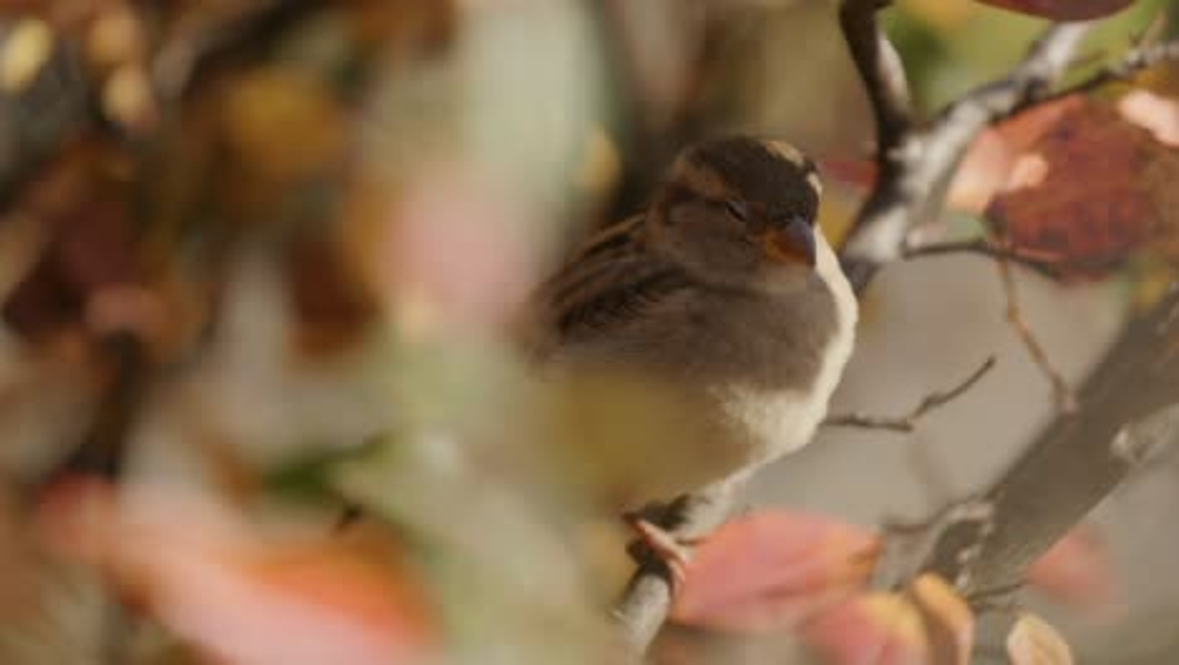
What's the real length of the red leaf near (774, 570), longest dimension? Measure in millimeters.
My estimate is 52 millimetres.
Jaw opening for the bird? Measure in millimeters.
Around 81 millimetres, I'd say.
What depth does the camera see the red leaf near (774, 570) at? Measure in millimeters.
It's about 606 millimetres away.
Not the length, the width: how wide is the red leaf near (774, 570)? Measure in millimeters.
Close to 30 millimetres.
